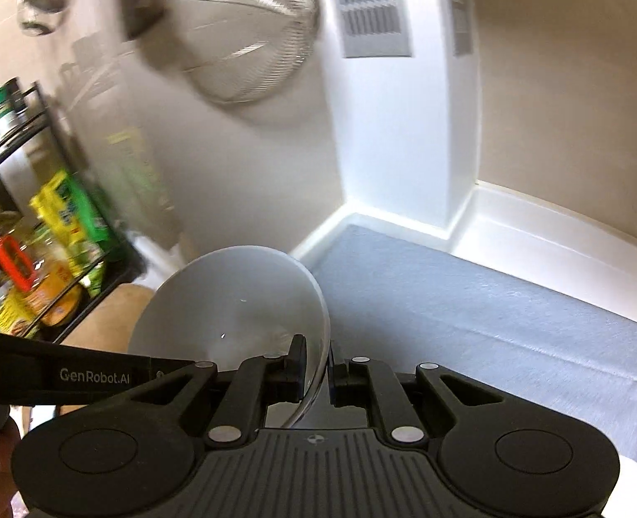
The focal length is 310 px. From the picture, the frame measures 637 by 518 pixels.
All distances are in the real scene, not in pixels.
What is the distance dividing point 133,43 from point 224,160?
0.130 metres

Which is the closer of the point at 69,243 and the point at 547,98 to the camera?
the point at 547,98

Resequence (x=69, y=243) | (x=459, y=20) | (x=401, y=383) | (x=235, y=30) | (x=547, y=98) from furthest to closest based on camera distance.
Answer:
(x=69, y=243) > (x=547, y=98) > (x=459, y=20) > (x=235, y=30) > (x=401, y=383)

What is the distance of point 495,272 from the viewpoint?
1.062ft

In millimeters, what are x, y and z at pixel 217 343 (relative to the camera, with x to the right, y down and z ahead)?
(-58, 49, 170)

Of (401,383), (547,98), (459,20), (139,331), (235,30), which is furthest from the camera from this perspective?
(547,98)

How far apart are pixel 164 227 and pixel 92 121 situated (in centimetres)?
16.1

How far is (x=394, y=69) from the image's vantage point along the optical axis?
10.22 inches

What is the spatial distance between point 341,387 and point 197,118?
0.222 meters

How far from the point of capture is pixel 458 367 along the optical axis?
269 millimetres

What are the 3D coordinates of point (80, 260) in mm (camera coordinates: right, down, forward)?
(-395, -3, 409)

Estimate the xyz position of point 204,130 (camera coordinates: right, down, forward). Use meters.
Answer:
(-0.091, -0.104, 0.225)

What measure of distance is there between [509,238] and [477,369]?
21.7cm

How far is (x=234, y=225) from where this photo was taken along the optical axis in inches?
11.15

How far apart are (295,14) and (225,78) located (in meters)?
0.076

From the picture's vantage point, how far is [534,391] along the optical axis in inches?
8.91

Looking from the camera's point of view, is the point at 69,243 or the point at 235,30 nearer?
the point at 235,30

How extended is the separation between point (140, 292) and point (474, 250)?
49.6 cm

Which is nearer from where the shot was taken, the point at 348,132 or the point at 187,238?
the point at 187,238

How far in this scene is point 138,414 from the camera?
0.183 feet

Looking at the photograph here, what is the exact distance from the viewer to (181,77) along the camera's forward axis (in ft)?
0.623

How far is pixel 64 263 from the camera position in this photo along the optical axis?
0.394m

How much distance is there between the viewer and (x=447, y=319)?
310 millimetres
